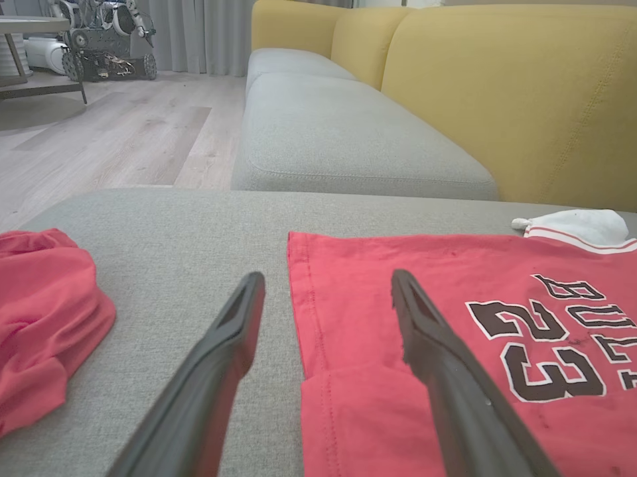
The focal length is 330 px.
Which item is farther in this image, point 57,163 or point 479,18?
point 57,163

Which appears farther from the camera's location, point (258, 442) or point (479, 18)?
point (479, 18)

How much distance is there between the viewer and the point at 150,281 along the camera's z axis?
270 mm

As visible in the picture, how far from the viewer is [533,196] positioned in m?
0.678

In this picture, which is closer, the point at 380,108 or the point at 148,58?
the point at 380,108

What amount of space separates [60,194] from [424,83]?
4.264 feet

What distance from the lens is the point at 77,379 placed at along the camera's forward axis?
0.642ft

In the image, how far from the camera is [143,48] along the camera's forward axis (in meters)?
2.805

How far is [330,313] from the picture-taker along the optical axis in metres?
0.250

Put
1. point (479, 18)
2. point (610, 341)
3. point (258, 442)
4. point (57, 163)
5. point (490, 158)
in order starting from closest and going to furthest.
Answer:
point (258, 442), point (610, 341), point (490, 158), point (479, 18), point (57, 163)

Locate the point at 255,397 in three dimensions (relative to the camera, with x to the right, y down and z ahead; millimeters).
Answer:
(-39, 98, 195)

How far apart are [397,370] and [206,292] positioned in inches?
6.28

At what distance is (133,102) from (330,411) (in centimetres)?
253.4

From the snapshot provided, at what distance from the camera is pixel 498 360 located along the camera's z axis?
0.720 ft

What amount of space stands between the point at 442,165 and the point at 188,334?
0.617 metres

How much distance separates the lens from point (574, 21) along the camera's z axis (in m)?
0.608

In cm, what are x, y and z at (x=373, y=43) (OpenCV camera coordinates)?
(27.2, -97.0, 162.6)

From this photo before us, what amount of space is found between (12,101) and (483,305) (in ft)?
8.995

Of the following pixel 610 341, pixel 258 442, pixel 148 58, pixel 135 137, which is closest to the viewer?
pixel 258 442

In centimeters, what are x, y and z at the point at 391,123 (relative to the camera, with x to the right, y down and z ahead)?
(18.7, -29.5, 83.8)

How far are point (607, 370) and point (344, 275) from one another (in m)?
0.214

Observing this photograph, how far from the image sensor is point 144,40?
2.775m

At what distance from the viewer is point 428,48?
43.70 inches
